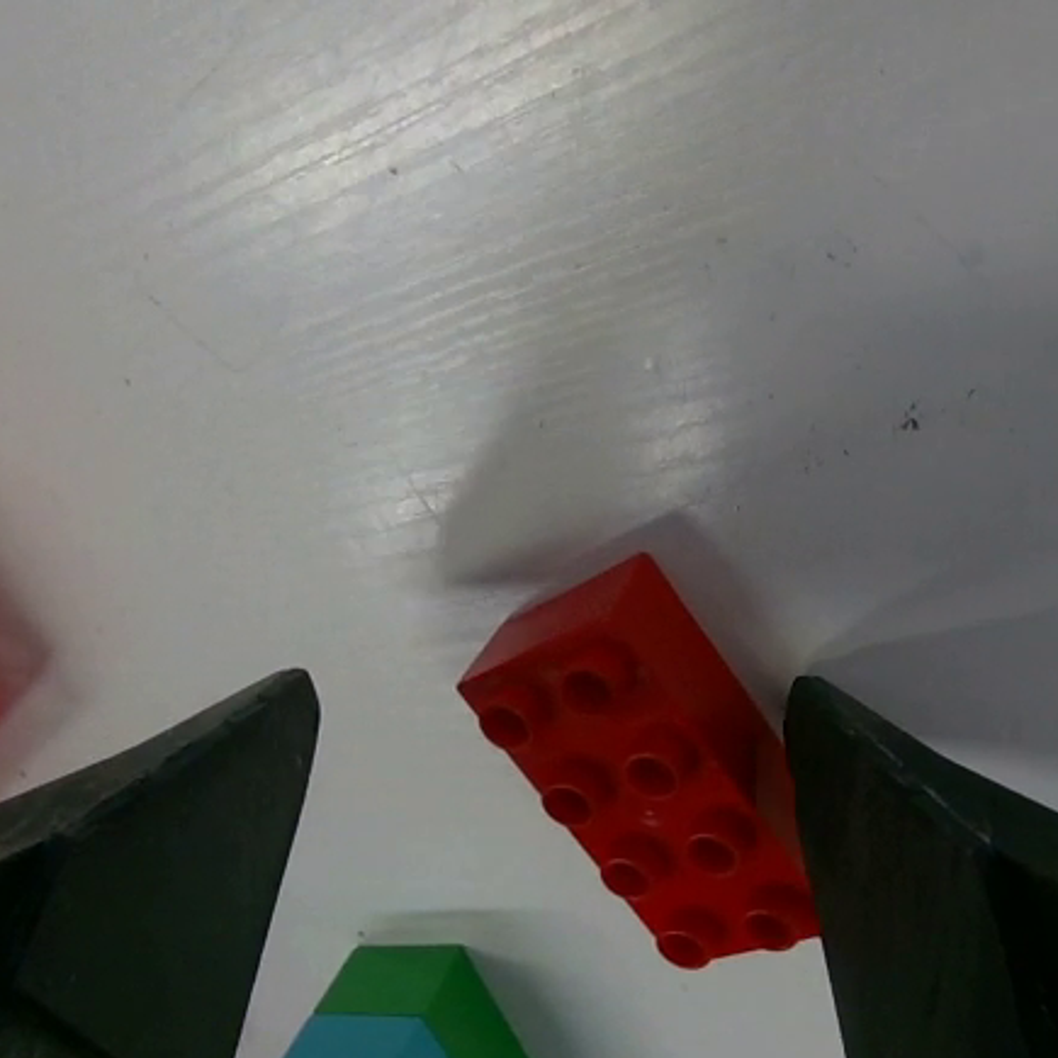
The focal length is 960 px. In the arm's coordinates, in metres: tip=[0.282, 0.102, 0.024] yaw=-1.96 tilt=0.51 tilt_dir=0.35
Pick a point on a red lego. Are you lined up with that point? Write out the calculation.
Red lego: pixel (601, 687)
Spot straight below the gripper: (546, 697)
Gap right in the picture ≈ 0.012 m
Gap up in the picture ≈ 0.009 m
Picture right, in the arm's axes = (cos(yaw), sin(yaw)) = (cos(-1.96), sin(-1.96)) = (-0.379, -0.925)
Picture up, in the arm's axes = (-sin(yaw), cos(yaw)) = (0.925, -0.379)
Move = gap right × picture right + gap up × picture up = 0.012 × (-0.379, -0.925) + 0.009 × (0.925, -0.379) = (0.004, -0.015) m
Goal = tip + move = (0.282, 0.102) + (0.004, -0.015) = (0.286, 0.087) m
Distance to move = √(0.004² + (-0.015)²) = 0.016 m
Lined up (within 0.02 m)? 0.016 < 0.02, so yes
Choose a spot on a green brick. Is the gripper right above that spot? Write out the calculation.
Green brick: pixel (429, 983)
Spot straight below the gripper: (546, 697)
Gap right in the picture ≈ -0.031 m
Gap up in the picture ≈ -0.086 m
Picture right, in the arm's axes = (cos(yaw), sin(yaw)) = (cos(-1.96), sin(-1.96)) = (-0.379, -0.925)
Picture up, in the arm's axes = (-sin(yaw), cos(yaw)) = (0.925, -0.379)
Move = gap right × picture right + gap up × picture up = -0.031 × (-0.379, -0.925) + (-0.086) × (0.925, -0.379) = (-0.068, 0.061) m
Goal = tip + move = (0.282, 0.102) + (-0.068, 0.061) = (0.214, 0.163) m
Distance to move = √((-0.068)² + 0.061²) = 0.091 m
Lined up (within 0.02 m)? 0.091 ≥ 0.02, so no
